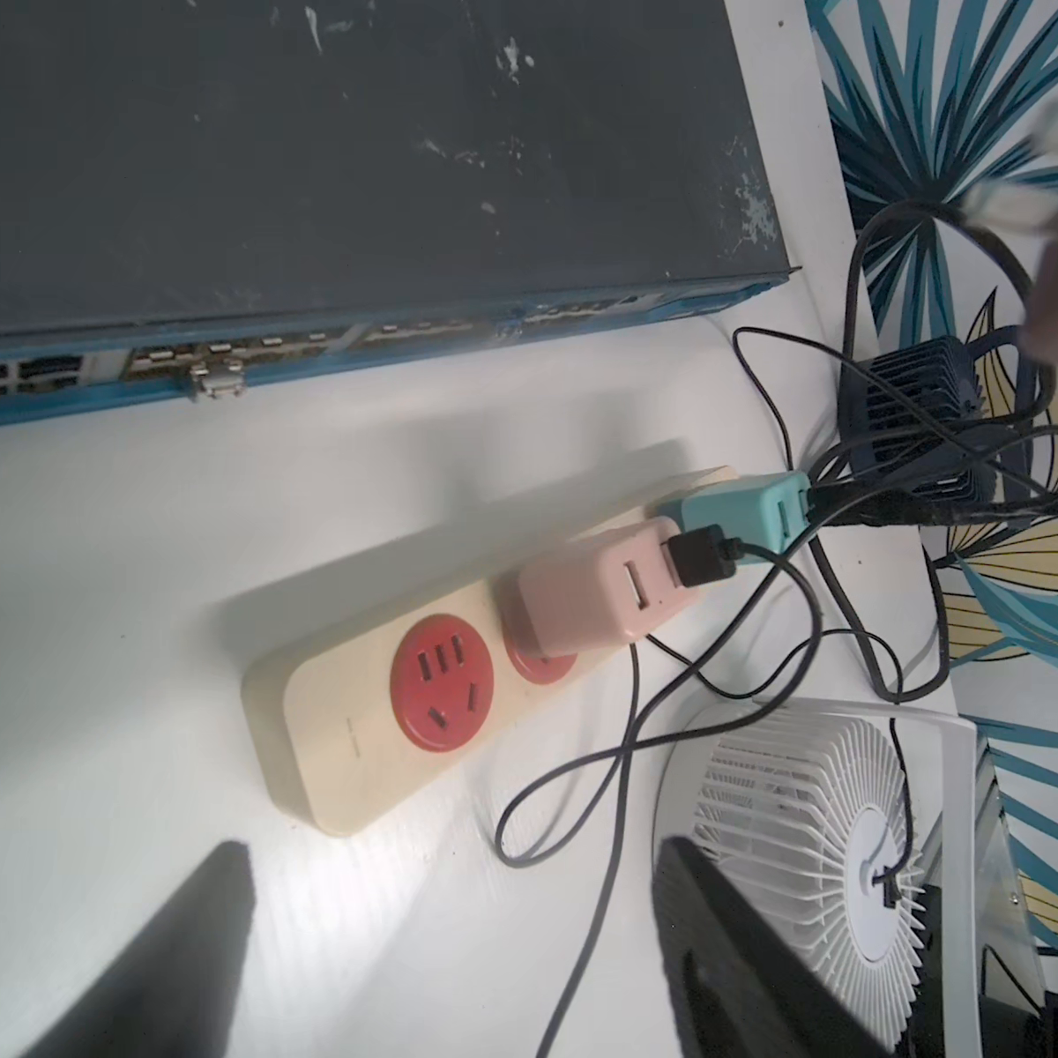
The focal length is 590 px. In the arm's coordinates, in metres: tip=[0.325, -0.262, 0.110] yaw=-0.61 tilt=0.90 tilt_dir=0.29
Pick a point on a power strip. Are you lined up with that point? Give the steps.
Power strip: pixel (330, 733)
Going straight down, the gripper lands at: (273, 783)
Gap right in the image ≈ 0.011 m
Gap up in the image ≈ 0.011 m
Image right, in the arm's axes = (cos(yaw), sin(yaw)) = (cos(-0.61), sin(-0.61)) = (0.820, -0.573)
Image up, in the arm's axes = (-sin(yaw), cos(yaw)) = (0.573, 0.820)
Move = gap right × image right + gap up × image up = 0.011 × (0.820, -0.573) + 0.011 × (0.573, 0.820) = (0.015, 0.003) m
New position = tip + move = (0.325, -0.262) + (0.015, 0.003) = (0.340, -0.259) m
Distance to move = √(0.015² + 0.003²) = 0.015 m
Lined up (within 0.02 m)? 0.015 < 0.02, so yes
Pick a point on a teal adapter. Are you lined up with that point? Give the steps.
Teal adapter: pixel (741, 508)
Going straight down, the gripper lands at: (273, 783)
Gap right in the image ≈ 0.146 m
Gap up in the image ≈ 0.077 m
Image right, in the arm's axes = (cos(yaw), sin(yaw)) = (cos(-0.61), sin(-0.61)) = (0.820, -0.573)
Image up, in the arm's axes = (-sin(yaw), cos(yaw)) = (0.573, 0.820)
Move = gap right × image right + gap up × image up = 0.146 × (0.820, -0.573) + 0.077 × (0.573, 0.820) = (0.164, -0.021) m
New position = tip + move = (0.325, -0.262) + (0.164, -0.021) = (0.489, -0.283) m
Distance to move = √(0.164² + (-0.021)²) = 0.165 m
Lined up (within 0.02 m)? 0.165 ≥ 0.02, so no
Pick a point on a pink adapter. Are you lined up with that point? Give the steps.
Pink adapter: pixel (596, 587)
Going straight down, the gripper lands at: (273, 783)
Gap right in the image ≈ 0.064 m
Gap up in the image ≈ 0.046 m
Image right, in the arm's axes = (cos(yaw), sin(yaw)) = (cos(-0.61), sin(-0.61)) = (0.820, -0.573)
Image up, in the arm's axes = (-sin(yaw), cos(yaw)) = (0.573, 0.820)
Move = gap right × image right + gap up × image up = 0.064 × (0.820, -0.573) + 0.046 × (0.573, 0.820) = (0.079, 0.001) m
New position = tip + move = (0.325, -0.262) + (0.079, 0.001) = (0.404, -0.261) m
Distance to move = √(0.079² + 0.001²) = 0.079 m
Lined up (within 0.02 m)? 0.079 ≥ 0.02, so no
